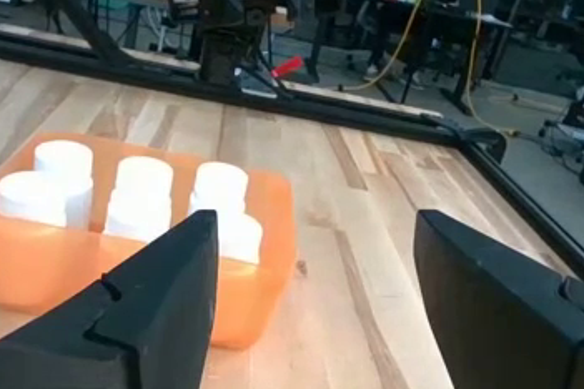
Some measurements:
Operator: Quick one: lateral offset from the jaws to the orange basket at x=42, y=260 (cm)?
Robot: 14 left
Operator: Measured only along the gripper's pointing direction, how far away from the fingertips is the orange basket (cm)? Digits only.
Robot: 16
